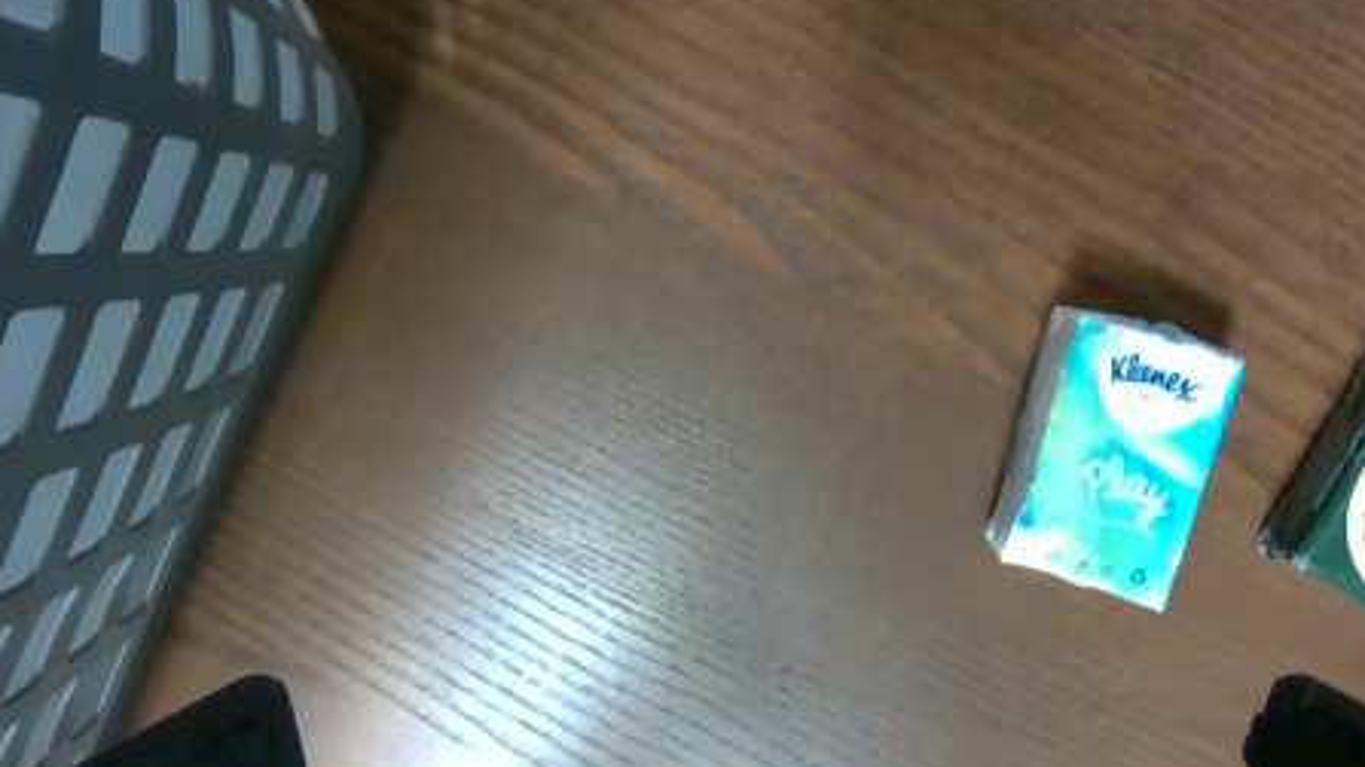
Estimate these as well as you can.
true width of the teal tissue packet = 53 mm
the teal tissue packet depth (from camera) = 273 mm
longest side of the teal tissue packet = 75 mm
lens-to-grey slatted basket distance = 153 mm
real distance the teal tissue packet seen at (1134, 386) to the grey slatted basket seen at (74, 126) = 245 mm
